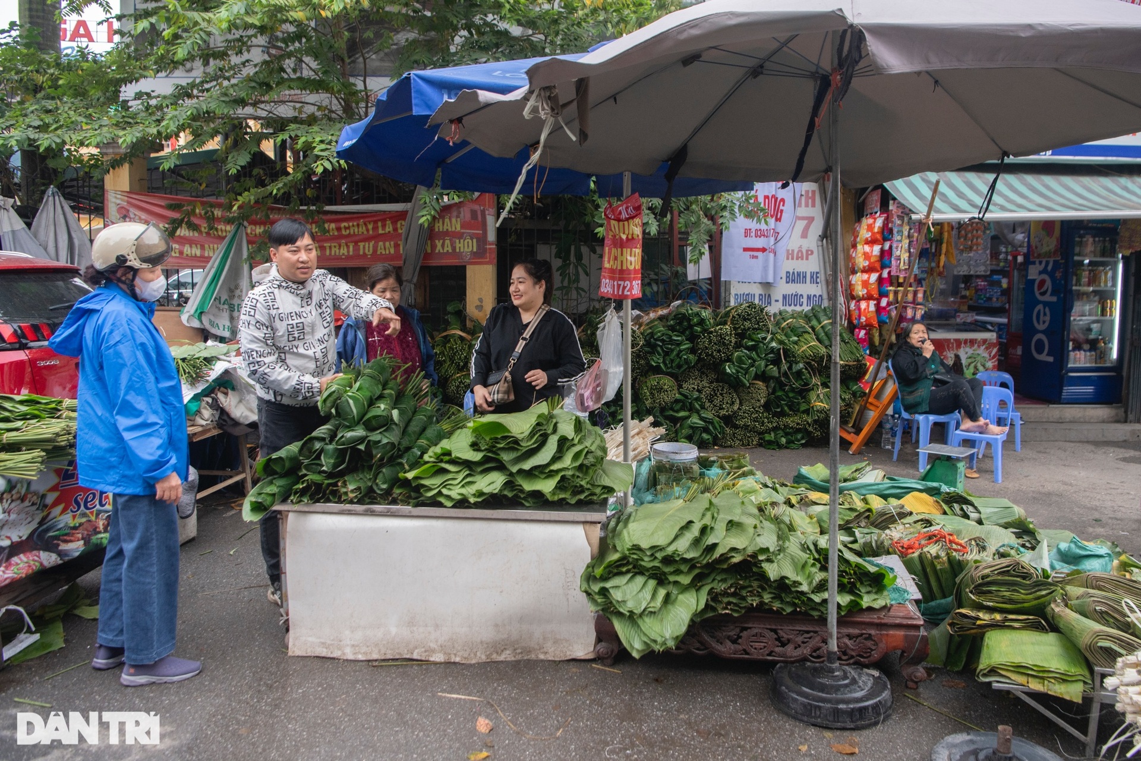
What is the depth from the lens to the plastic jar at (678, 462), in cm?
397.5
